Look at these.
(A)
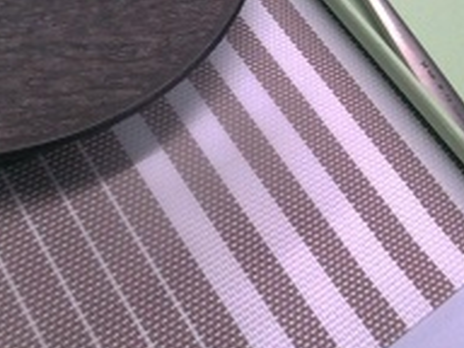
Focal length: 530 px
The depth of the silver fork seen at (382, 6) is 8.4 inches.
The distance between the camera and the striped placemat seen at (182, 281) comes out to 6.3 inches.
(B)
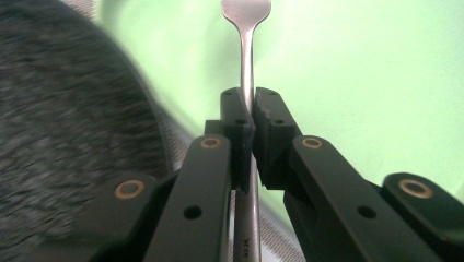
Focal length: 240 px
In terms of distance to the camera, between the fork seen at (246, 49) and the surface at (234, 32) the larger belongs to the surface at (234, 32).
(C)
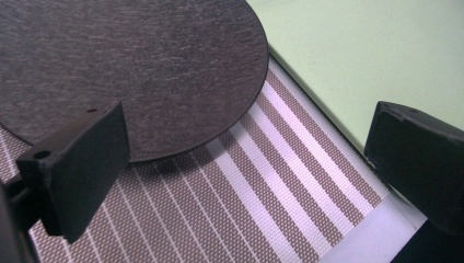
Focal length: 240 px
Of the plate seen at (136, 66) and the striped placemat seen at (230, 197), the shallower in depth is the striped placemat.
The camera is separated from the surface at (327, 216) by 6.5 inches.
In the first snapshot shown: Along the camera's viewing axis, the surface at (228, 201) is 6.8 inches out.
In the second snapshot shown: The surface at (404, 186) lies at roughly 2.4 inches from the camera.
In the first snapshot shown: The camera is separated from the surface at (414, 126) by 7.9 inches.
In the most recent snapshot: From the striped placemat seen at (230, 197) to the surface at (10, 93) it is 6.2 inches.
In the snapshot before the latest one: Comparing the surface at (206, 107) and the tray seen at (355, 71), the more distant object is the tray seen at (355, 71).
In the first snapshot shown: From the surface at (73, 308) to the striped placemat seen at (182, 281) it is 1.3 inches.
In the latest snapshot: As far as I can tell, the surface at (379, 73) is 9.3 inches from the camera.
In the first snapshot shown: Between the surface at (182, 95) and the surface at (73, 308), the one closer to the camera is the surface at (73, 308).
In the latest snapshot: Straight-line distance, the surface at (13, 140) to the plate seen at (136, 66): 3.7 inches.
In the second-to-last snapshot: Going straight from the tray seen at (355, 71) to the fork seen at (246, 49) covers 3.8 inches.
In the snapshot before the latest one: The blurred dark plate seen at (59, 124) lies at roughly 4.7 inches from the camera.
